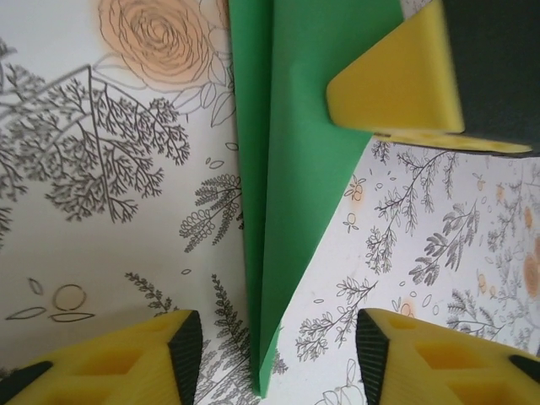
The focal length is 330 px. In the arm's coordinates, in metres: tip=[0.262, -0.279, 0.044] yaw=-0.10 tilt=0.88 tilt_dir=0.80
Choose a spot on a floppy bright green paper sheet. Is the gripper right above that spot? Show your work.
Floppy bright green paper sheet: pixel (321, 35)
Going straight down, the gripper lands at: (229, 313)
Gap right in the picture ≈ 0.012 m
Gap up in the picture ≈ 0.091 m
Picture right, in the arm's axes = (cos(yaw), sin(yaw)) = (cos(-0.10), sin(-0.10)) = (0.995, -0.100)
Picture up, in the arm's axes = (-sin(yaw), cos(yaw)) = (0.100, 0.995)
Move = gap right × picture right + gap up × picture up = 0.012 × (0.995, -0.100) + 0.091 × (0.100, 0.995) = (0.021, 0.089) m
Goal = tip + move = (0.262, -0.279) + (0.021, 0.089) = (0.283, -0.190) m
Distance to move = √(0.021² + 0.089²) = 0.091 m
Lined up (within 0.02 m)? 0.091 ≥ 0.02, so no
